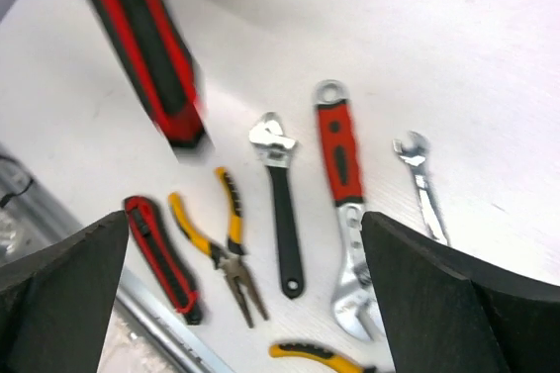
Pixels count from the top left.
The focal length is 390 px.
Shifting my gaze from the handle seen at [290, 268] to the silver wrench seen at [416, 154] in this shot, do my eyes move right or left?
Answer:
Right.
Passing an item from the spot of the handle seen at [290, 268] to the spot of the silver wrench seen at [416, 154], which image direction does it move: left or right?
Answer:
Right.
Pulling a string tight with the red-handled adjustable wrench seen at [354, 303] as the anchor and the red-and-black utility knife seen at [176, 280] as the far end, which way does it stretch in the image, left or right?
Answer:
Left.
